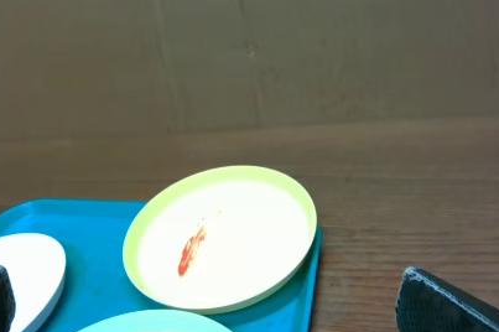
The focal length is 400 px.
In image coordinates, the tray at [78, 223] lies on the following side of the gripper: left.
The tray at [78, 223], compared to the yellow-green plate at [225, 234], appears on the left side in the image.
